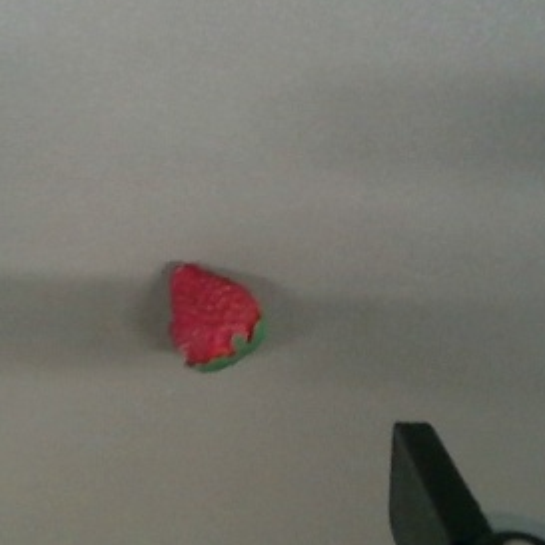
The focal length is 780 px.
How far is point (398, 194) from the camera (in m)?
0.260
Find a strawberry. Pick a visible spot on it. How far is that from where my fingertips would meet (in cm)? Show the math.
Where the fingertips would meet: pixel (165, 464), depth ~ 16.4 cm
Strawberry: pixel (218, 328), depth ~ 25.1 cm
Ahead = object depth - fingertip depth = 25.1 - 16.4 = 8.7 cm
Right of the fingertips ~ 1.2 cm
Down from the fingertips ~ -1.2 cm
Straight-line distance = sqrt(ahead**2 + right**2 + down**2) = sqrt(8.7**2 + 1.2**2 + (-1.2)**2) = 8.9 cm
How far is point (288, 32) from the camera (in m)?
0.247
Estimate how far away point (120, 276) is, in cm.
26.5
